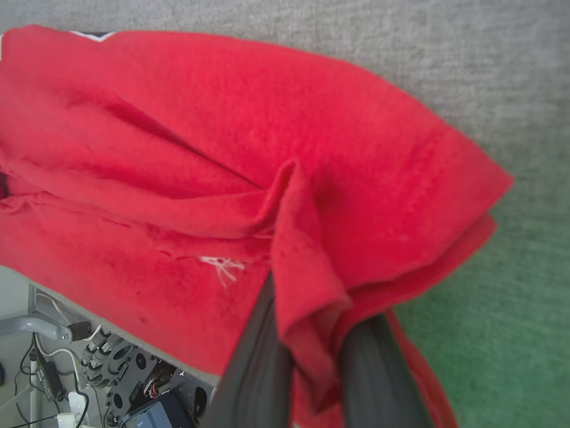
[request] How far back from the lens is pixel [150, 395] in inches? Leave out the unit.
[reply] 18.2
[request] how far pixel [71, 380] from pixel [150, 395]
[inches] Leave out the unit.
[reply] 20.9
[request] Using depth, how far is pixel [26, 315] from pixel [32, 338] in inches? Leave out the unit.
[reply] 3.7
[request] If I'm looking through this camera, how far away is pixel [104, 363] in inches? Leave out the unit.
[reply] 19.0
